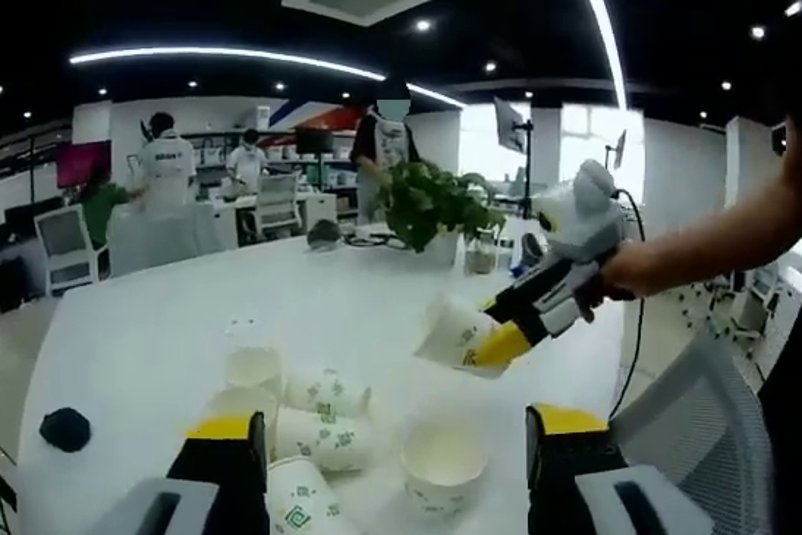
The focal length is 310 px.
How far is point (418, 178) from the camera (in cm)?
89.0
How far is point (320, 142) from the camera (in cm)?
409.2
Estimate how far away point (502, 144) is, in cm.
198.1
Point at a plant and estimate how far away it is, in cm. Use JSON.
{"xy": [424, 198], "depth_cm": 80.2}
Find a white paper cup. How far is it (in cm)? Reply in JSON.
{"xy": [443, 458], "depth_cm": 20.1}
